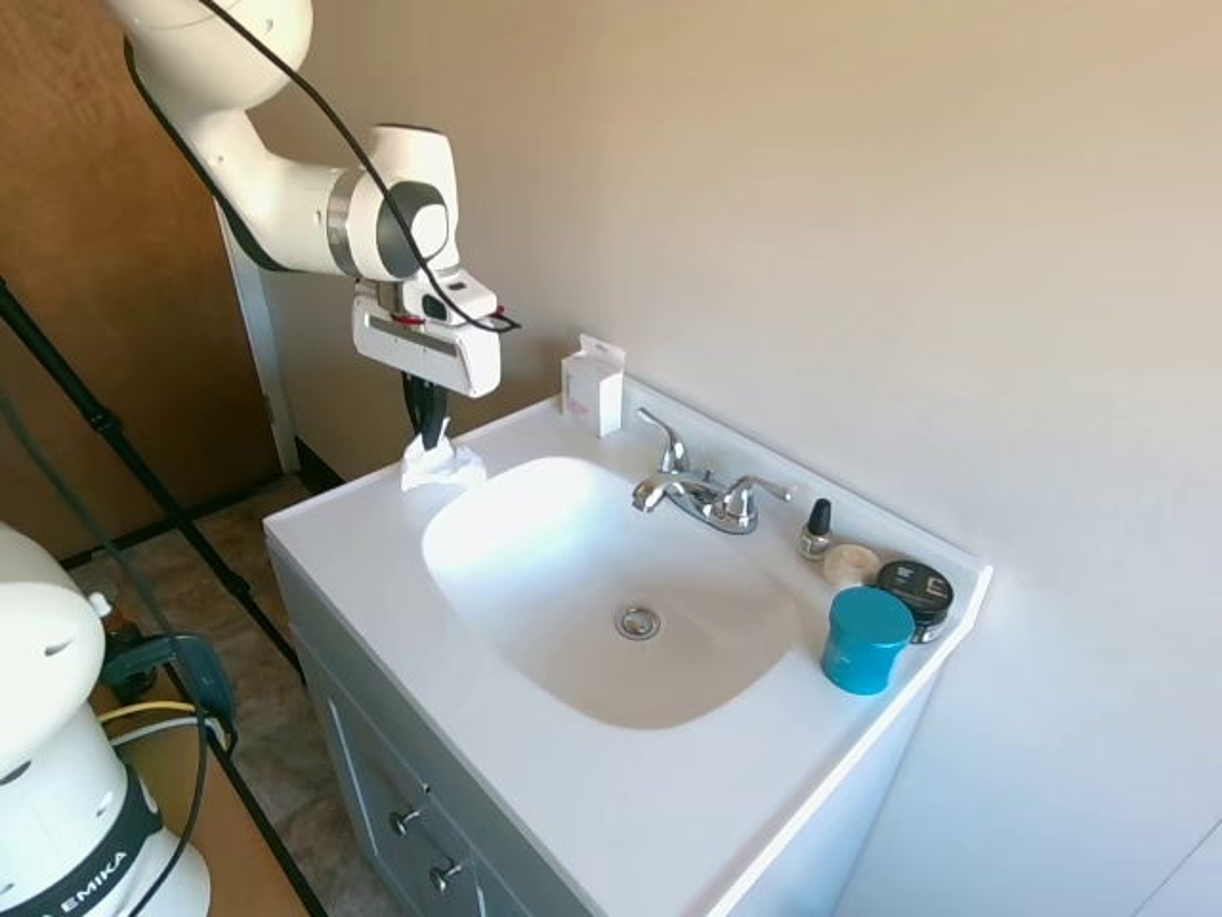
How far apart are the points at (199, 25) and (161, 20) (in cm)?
1.9
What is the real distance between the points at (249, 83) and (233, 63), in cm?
1.7
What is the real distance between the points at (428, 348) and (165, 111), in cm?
32.0
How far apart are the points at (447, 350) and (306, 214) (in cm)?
19.3
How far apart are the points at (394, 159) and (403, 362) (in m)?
0.229
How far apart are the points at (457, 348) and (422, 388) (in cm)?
9.3
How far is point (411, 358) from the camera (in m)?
0.814
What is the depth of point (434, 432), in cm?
86.4
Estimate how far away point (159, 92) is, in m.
0.497
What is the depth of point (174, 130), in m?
0.547
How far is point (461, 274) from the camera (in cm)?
78.5
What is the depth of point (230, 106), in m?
0.482
